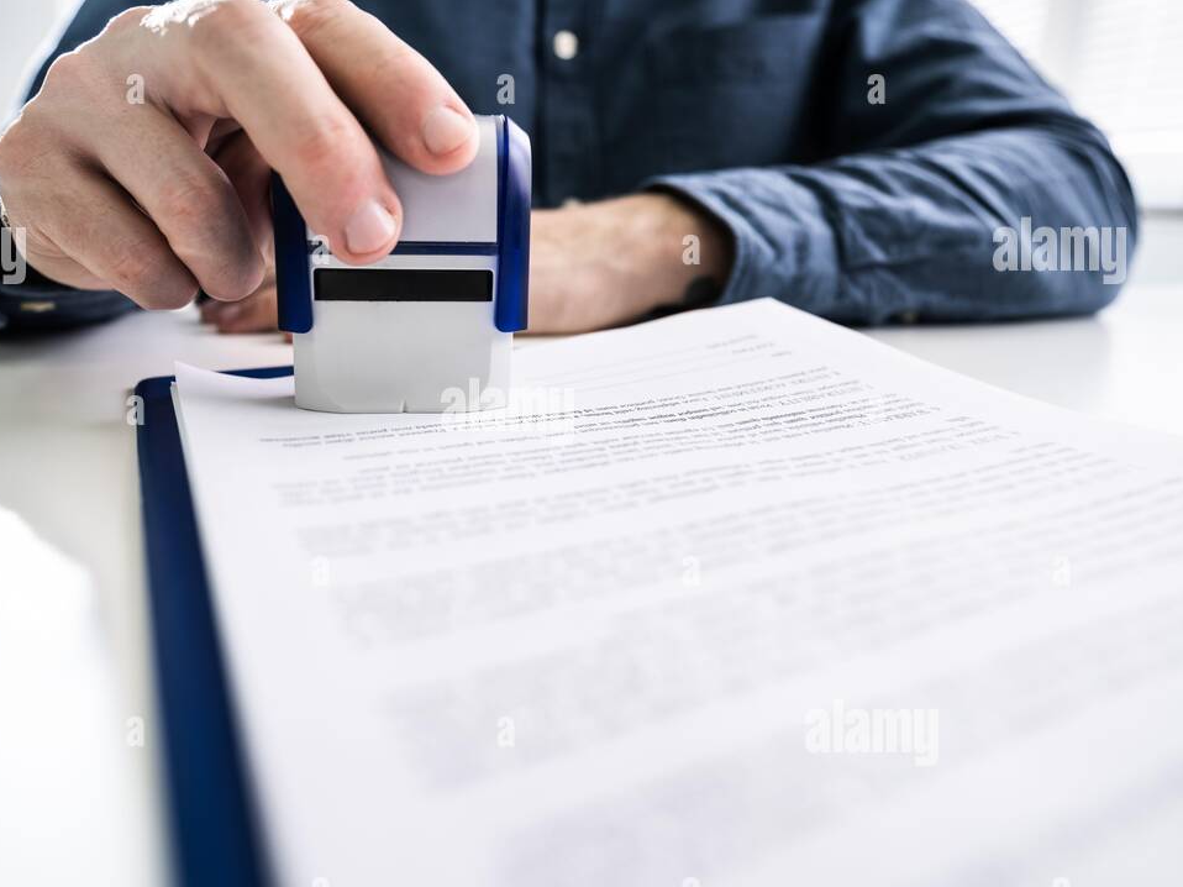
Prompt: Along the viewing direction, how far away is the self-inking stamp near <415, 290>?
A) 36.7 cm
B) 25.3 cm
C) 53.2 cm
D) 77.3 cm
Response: B

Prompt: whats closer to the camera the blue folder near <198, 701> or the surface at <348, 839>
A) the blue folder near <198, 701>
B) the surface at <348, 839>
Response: B

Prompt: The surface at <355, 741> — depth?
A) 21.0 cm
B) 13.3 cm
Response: B

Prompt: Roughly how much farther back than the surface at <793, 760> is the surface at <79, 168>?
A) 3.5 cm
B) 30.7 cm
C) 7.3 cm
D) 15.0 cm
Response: D

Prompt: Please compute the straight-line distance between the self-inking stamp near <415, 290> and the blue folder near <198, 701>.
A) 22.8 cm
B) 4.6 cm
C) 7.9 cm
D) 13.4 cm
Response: D

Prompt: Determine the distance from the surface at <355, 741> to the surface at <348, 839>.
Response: 1.4 cm

